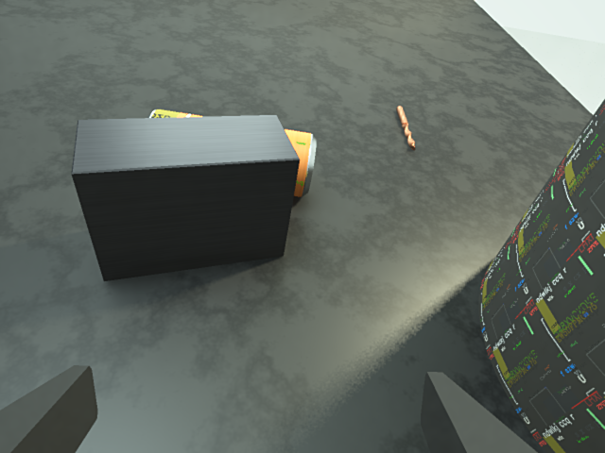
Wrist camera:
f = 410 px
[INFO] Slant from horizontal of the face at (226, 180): 90 deg
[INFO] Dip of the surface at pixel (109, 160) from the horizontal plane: 0 deg
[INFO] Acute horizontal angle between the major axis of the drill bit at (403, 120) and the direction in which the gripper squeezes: 89 deg
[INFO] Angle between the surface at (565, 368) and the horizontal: 89 deg
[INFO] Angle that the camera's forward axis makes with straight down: 47 deg
